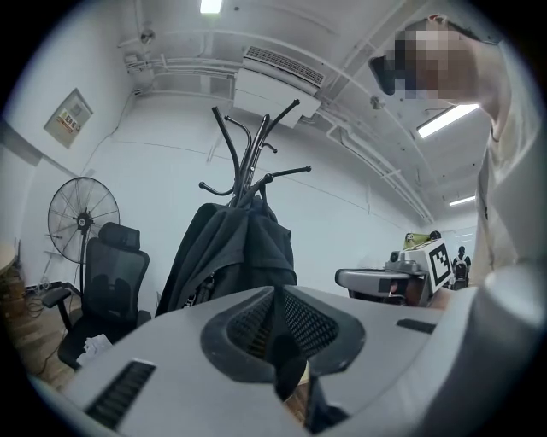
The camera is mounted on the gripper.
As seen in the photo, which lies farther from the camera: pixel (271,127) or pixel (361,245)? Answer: pixel (361,245)
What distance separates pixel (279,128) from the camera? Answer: about 1.62 meters
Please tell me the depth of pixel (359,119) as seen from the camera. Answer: about 1.49 meters
